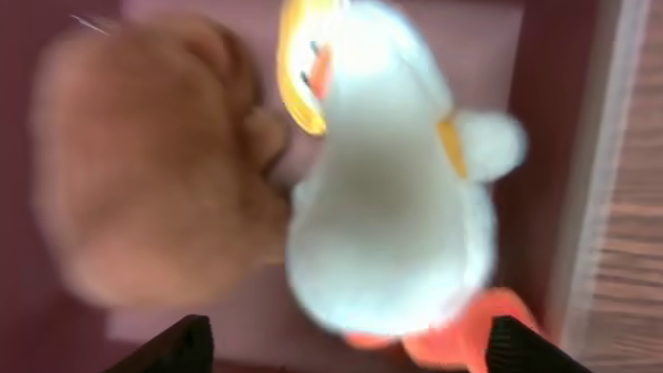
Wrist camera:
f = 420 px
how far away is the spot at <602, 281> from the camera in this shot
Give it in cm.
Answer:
19.7
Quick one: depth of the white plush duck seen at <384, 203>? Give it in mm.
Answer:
139
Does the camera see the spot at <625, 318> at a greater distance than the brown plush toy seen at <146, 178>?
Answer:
Yes.
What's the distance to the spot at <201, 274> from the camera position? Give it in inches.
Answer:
6.1
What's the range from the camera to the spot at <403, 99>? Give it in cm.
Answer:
13.9
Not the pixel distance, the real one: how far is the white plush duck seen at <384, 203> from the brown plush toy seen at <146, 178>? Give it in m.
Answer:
0.076
